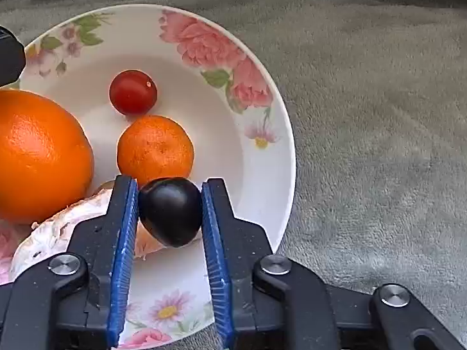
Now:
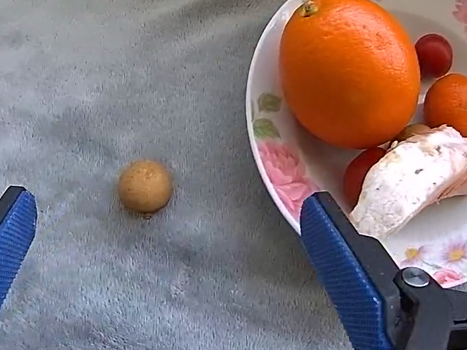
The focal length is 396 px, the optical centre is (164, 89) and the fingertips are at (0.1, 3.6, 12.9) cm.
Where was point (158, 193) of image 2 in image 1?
out of view
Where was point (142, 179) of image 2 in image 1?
out of view
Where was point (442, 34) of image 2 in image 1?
[142, 68]
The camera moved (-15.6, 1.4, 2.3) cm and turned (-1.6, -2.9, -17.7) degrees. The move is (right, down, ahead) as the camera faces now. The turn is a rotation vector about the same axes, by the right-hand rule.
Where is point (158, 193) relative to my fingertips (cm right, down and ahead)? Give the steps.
Match in image 1: out of view, so can't triangulate
Depth by eye: about 17.5 cm
Right of the camera = (x - centre x) * depth / focal length = (158 - 164) * 17.5 / 396 = -0.3 cm
Down from the camera = (y - centre y) * depth / focal length = (193 - 89) * 17.5 / 396 = 4.6 cm
From the fingertips = (right, down, depth) - fingertips = (-0.3, 4.6, 17.5) - (0.1, 3.6, 12.9) = (-0.4, 1.0, 4.6) cm
Would the fingertips close on that exact spot? no
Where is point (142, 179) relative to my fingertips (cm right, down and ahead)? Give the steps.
Match in image 1: out of view, so can't triangulate
Depth by eye: about 17.6 cm
Right of the camera = (x - centre x) * depth / focal length = (142 - 164) * 17.6 / 396 = -1.0 cm
Down from the camera = (y - centre y) * depth / focal length = (179 - 89) * 17.6 / 396 = 4.0 cm
From the fingertips = (right, down, depth) - fingertips = (-1.0, 4.0, 17.6) - (0.1, 3.6, 12.9) = (-1.1, 0.4, 4.7) cm
Would the fingertips close on that exact spot? no
